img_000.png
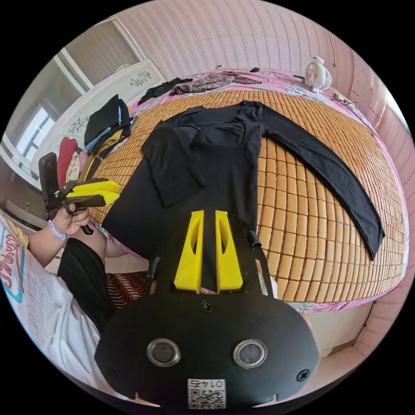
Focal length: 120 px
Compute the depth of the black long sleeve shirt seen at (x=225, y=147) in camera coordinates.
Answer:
approximately 26.4 cm
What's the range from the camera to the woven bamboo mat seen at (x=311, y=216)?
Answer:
approximately 17.2 cm
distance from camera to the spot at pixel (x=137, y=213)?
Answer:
approximately 27.5 cm
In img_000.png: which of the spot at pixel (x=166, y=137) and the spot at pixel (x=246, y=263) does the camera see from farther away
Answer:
the spot at pixel (x=166, y=137)
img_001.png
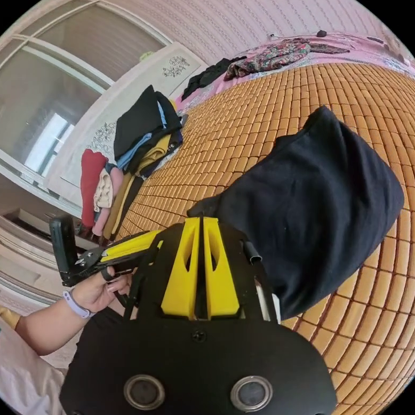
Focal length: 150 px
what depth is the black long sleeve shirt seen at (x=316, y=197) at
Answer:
approximately 12.6 cm
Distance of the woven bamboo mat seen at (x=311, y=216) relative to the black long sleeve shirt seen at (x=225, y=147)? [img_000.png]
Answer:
approximately 23.7 cm
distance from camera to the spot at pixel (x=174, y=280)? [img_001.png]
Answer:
approximately 6.6 cm
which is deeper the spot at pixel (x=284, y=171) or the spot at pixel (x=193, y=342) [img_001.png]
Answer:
the spot at pixel (x=284, y=171)
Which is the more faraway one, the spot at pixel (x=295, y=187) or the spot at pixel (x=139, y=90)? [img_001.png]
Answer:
the spot at pixel (x=139, y=90)
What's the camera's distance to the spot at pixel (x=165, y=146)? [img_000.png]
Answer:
approximately 33.4 cm
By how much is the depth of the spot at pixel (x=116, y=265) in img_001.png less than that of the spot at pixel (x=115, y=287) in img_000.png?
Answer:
11.3 cm
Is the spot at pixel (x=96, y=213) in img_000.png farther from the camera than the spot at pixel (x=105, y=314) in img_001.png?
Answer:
yep
